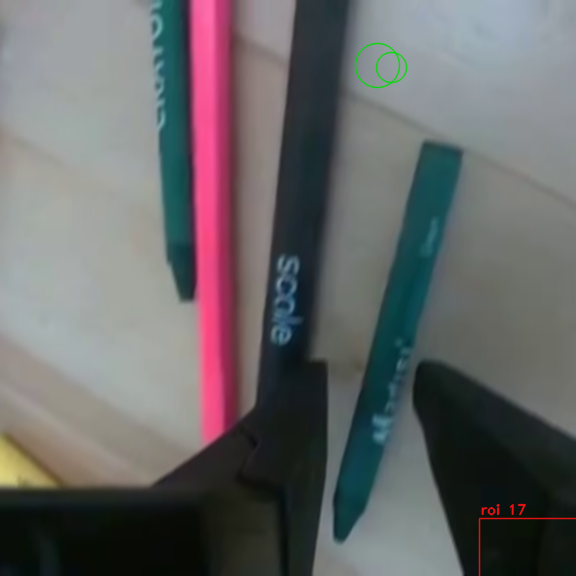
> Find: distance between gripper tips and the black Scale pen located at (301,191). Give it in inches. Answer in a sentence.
The Euclidean distance from the gripper fingertips to the black Scale pen located at (301,191) is 1.7 inches.
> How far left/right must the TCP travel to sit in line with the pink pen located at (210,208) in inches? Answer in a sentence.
The left/right gap between the gripper fingers and the pink pen located at (210,208) measures 1.3 inches to the left.
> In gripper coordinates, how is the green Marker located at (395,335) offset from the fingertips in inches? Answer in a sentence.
From the current fingertip position, the green Marker located at (395,335) is reached by moving 0.1 inches to the right, 0.5 inches up and 0.3 inches back.
